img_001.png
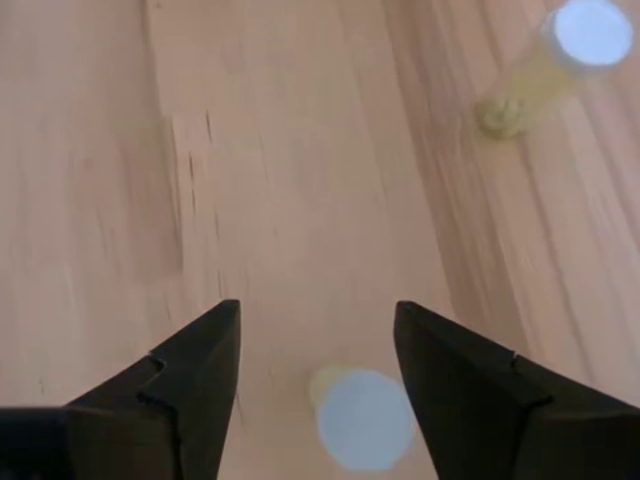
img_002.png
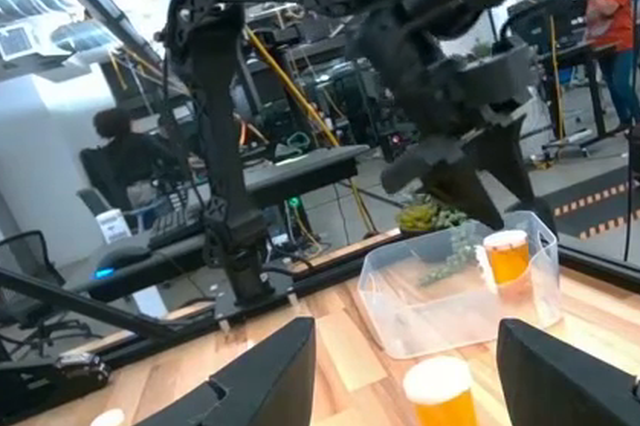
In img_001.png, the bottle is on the right.
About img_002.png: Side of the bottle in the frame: right.
